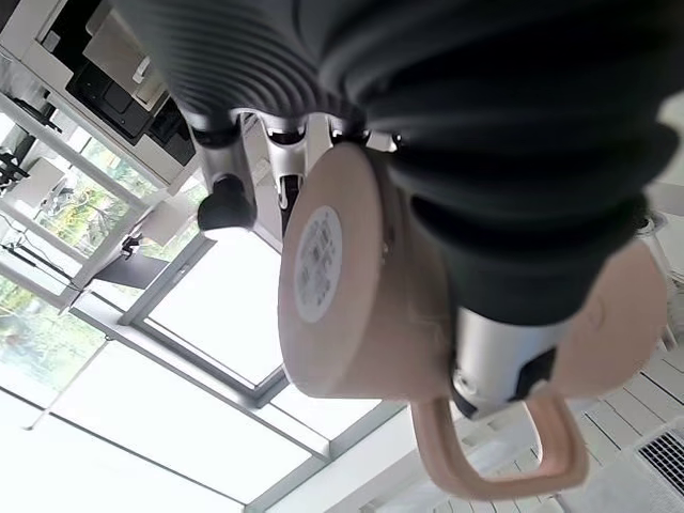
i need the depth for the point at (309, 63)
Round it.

The camera is 6 centimetres from the point at (309, 63).

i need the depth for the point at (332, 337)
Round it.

The camera is 9 centimetres from the point at (332, 337).

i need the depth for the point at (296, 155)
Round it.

The camera is 14 centimetres from the point at (296, 155).

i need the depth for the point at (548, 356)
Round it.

The camera is 7 centimetres from the point at (548, 356).

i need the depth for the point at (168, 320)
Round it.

The camera is 207 centimetres from the point at (168, 320).

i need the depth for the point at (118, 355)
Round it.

The camera is 201 centimetres from the point at (118, 355).

